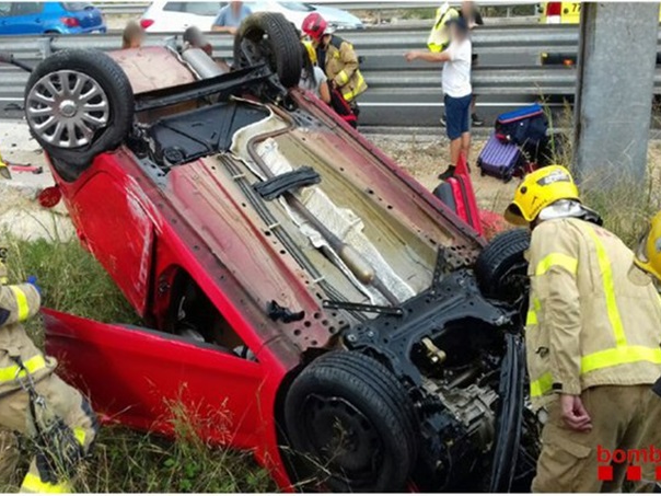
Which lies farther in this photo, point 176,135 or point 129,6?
point 129,6

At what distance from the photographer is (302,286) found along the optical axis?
3704 mm

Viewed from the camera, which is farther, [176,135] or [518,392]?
[176,135]

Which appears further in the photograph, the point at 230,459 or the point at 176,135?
the point at 176,135

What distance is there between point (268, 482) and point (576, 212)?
1608mm

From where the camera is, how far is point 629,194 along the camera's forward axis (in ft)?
19.3

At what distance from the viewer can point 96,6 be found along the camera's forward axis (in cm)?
1814

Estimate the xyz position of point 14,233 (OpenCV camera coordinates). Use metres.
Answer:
(-2.30, -0.10, 6.51)

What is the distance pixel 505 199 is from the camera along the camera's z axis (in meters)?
6.97

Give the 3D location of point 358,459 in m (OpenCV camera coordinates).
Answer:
(0.10, 0.76, 3.23)

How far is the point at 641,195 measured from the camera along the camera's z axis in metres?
5.85

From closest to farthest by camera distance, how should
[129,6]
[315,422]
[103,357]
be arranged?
[315,422], [103,357], [129,6]

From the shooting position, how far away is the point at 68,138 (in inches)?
162

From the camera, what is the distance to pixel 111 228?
164 inches

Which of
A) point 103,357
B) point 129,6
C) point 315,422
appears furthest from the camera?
point 129,6

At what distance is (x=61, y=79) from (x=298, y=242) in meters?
1.30

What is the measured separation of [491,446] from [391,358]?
0.50 m

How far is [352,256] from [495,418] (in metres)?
0.99

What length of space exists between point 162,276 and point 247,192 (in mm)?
546

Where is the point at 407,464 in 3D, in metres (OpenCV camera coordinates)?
(0.27, 0.75, 3.12)

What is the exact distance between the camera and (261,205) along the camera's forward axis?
13.3 feet

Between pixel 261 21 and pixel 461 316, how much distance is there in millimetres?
2153

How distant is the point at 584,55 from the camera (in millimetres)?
6369
